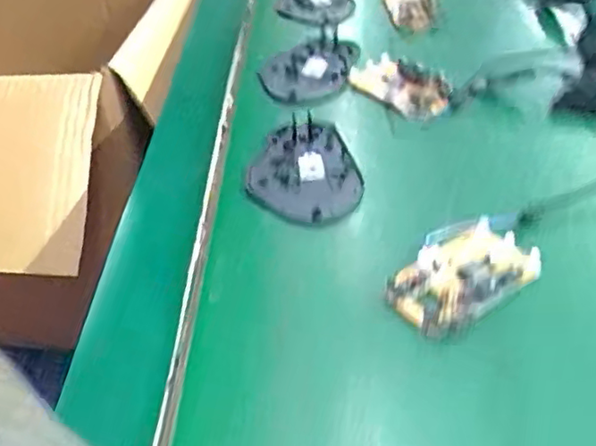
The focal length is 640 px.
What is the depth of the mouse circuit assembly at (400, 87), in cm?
49.8
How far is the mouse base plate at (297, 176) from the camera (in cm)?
43.2
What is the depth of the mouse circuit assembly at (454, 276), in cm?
35.1
